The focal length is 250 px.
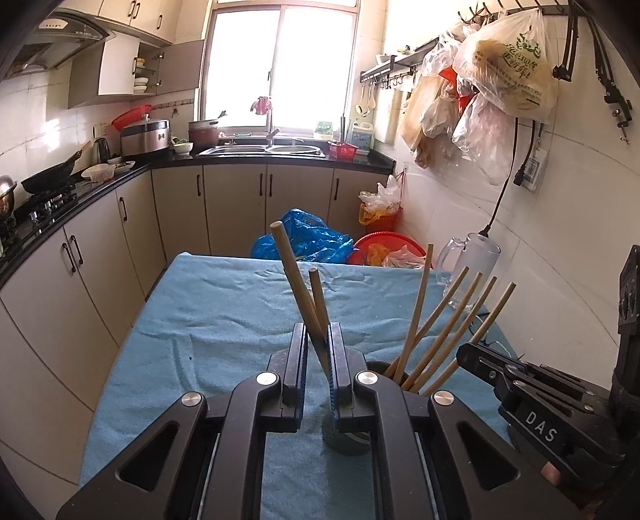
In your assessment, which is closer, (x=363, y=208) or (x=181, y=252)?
(x=363, y=208)

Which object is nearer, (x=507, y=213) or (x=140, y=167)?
(x=507, y=213)

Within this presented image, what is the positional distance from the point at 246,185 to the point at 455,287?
4.214ft

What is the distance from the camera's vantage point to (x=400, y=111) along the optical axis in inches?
44.57

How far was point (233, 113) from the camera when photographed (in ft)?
5.061

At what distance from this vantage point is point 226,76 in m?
1.355

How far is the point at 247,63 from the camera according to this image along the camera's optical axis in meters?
1.318

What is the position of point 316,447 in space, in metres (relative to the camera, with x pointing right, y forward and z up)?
(-0.002, 0.226, -0.207)

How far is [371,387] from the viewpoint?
73 millimetres

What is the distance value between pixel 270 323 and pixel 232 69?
193.3 cm

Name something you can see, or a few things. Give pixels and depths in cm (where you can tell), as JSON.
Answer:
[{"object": "blue plastic bag", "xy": [316, 240], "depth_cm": 74.4}, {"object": "red basin", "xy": [386, 241], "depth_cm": 93.4}, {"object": "base cabinets", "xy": [77, 281]}, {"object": "wooden chopstick", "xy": [290, 272]}]

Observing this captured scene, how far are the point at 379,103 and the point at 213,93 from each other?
124.1cm

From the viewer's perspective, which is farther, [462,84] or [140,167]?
[140,167]

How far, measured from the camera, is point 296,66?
54.36 inches

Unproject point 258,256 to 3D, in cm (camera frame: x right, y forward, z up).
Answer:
(-19.5, 78.2, 3.4)

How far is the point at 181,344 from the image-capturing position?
0.311 meters

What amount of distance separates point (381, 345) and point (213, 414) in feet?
1.117

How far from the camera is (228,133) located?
1.618 meters
